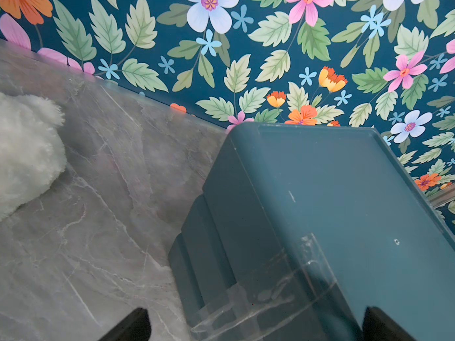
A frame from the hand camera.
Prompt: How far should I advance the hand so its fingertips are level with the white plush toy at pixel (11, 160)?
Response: 106 mm

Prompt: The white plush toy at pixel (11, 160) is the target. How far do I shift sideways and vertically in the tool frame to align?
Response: 200 mm left, 32 mm up

